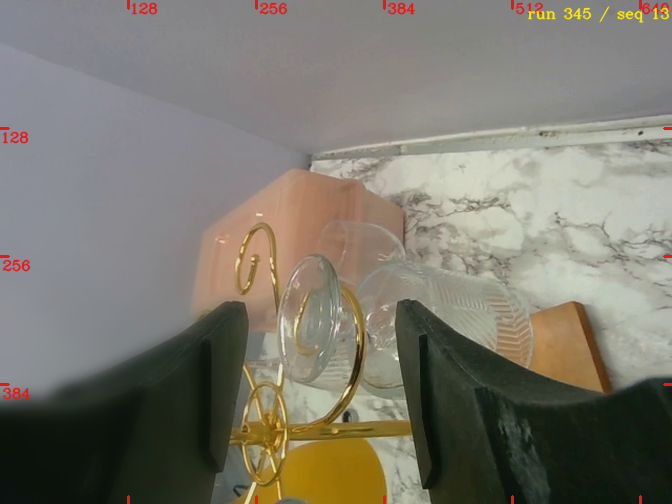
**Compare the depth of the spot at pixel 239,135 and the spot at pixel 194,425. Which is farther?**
spot at pixel 239,135

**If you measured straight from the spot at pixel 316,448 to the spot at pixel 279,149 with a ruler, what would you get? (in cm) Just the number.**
80.0

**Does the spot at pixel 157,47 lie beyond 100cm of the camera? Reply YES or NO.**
NO.

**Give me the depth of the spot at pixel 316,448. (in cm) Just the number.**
35.8

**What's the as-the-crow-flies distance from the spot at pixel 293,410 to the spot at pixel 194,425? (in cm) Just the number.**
79.8

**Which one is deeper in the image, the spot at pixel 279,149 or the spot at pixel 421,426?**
spot at pixel 279,149

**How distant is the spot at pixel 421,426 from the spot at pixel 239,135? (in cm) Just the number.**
95.9

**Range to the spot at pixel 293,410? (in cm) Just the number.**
83.3

